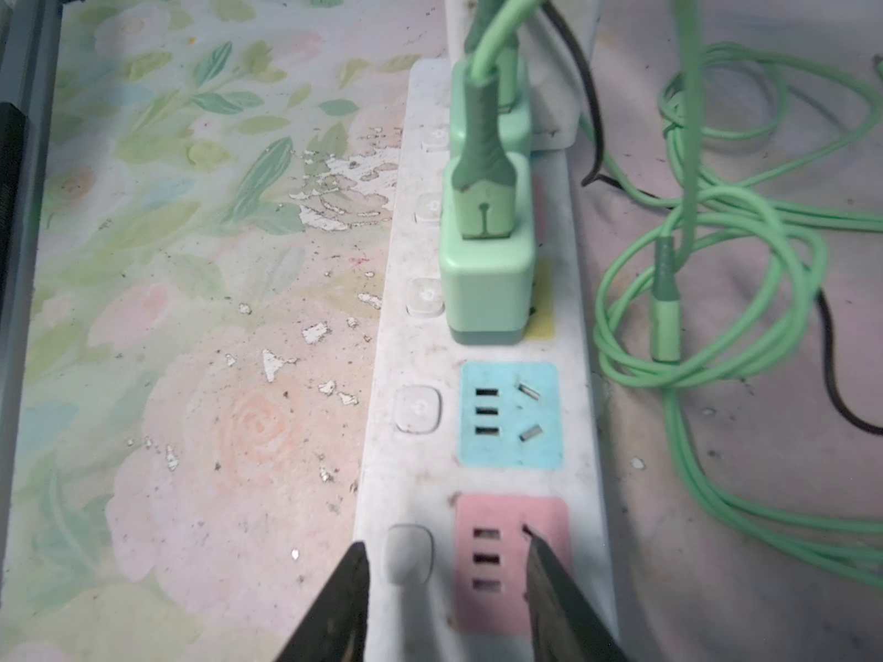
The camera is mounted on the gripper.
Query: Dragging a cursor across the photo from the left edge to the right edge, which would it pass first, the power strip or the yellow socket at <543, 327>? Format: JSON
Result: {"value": "the power strip"}
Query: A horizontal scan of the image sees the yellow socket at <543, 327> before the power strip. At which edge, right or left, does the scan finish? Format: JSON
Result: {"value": "left"}
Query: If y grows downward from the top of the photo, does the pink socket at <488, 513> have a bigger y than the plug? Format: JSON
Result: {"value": "yes"}
